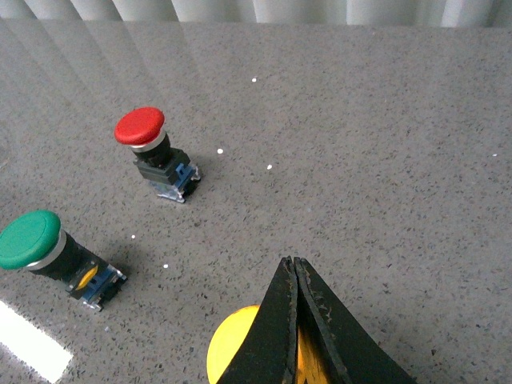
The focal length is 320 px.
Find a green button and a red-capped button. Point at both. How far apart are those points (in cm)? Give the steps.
Green button: pixel (30, 236), depth: about 17.0 cm
Red-capped button: pixel (139, 127), depth: about 22.2 cm
Offset across the image: about 8.0 cm
Depth offset = 22.2 - 17.0 = 5.2 cm
Straight-line distance = sqrt(offset across the image^2 + depth offset^2) = sqrt(8.0^2 + 5.2^2) = 9.5 cm
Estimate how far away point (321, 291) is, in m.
0.080
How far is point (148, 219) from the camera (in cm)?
26.0
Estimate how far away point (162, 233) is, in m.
0.248
